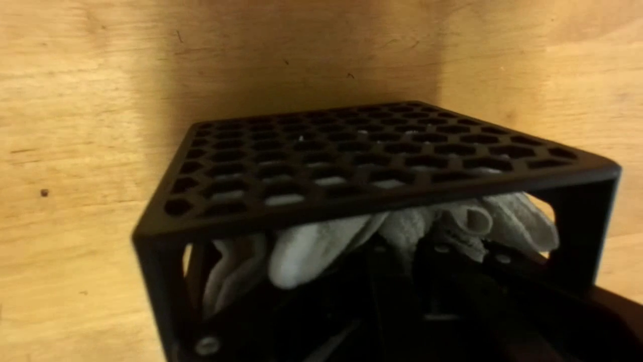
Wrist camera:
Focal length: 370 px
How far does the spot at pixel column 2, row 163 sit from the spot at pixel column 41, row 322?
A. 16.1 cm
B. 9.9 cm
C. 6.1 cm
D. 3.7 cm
B
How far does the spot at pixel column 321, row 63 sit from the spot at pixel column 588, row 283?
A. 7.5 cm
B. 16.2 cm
B
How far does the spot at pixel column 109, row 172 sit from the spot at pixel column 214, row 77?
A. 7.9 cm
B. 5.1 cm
A
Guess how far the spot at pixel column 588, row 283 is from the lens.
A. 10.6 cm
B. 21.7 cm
A
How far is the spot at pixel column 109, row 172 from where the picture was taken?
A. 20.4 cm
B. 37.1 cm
A
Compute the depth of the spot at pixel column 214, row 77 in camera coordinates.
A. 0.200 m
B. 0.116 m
A
